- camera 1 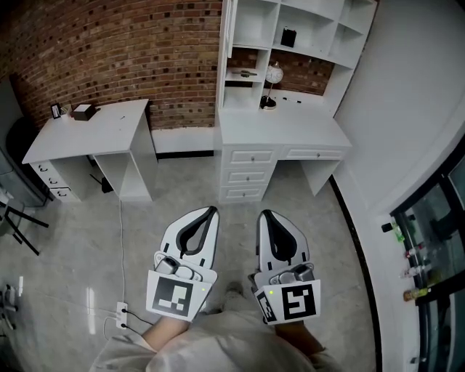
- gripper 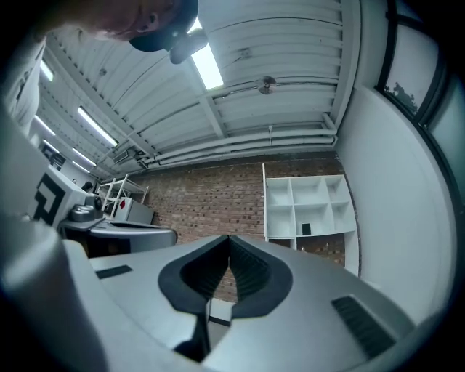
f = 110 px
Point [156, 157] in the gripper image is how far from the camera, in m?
2.04
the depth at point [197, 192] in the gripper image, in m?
1.83
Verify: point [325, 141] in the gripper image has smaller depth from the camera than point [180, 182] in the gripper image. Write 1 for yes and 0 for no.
1
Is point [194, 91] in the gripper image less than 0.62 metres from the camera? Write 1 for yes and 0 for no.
0
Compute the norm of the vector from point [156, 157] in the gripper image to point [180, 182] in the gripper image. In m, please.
0.79
